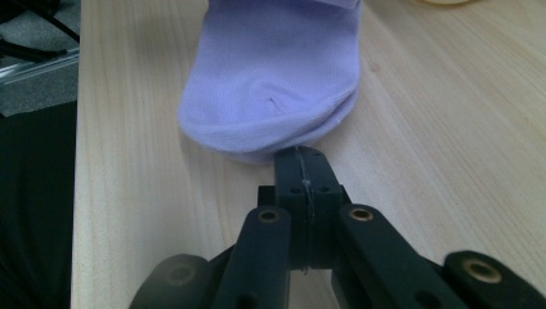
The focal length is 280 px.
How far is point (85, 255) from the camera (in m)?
0.109
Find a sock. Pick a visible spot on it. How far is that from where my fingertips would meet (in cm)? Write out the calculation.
Where the fingertips would meet: pixel (294, 170), depth ≈ 11.2 cm
Sock: pixel (269, 94), depth ≈ 10.7 cm
Ahead = object depth - fingertip depth = 10.7 - 11.2 = -0.5 cm
Right of the fingertips ≈ -1.0 cm
Down from the fingertips ≈ -2.9 cm
Distance = sqrt(ahead^2 + right^2 + down^2) = sqrt((-0.5)^2 + (-1.0)^2 + (-2.9)^2) = 3.1 cm
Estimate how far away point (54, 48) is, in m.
1.008
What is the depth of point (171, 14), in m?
0.180
